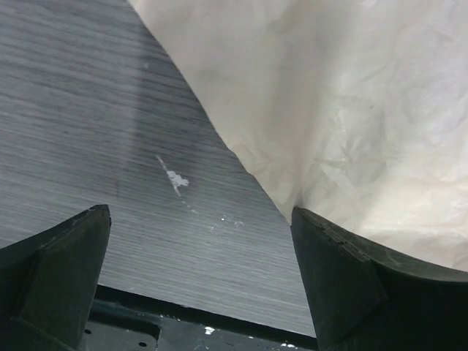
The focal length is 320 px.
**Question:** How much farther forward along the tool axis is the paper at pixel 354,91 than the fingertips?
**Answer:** 1.6 cm

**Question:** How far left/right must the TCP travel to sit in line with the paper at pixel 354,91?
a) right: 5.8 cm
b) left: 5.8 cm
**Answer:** a

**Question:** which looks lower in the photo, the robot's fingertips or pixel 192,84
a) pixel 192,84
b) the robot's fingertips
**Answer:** b

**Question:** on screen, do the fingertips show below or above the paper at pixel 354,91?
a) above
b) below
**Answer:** b

